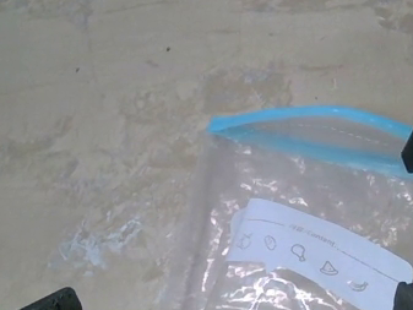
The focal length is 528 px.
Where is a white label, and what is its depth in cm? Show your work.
Position in the image: (319, 256)
Edges: (310, 279), (333, 223)
Size in pixels = sqrt((333 - 310)^2 + (279 - 223)^2) = 61 px
True size: about 4.2 cm
Distance from the camera = focal length * true size / size in pixels = 528 * 4.2 / 61 = 36.4 cm
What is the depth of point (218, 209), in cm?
39.2
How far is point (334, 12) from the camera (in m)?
0.435
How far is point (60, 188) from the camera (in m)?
0.422
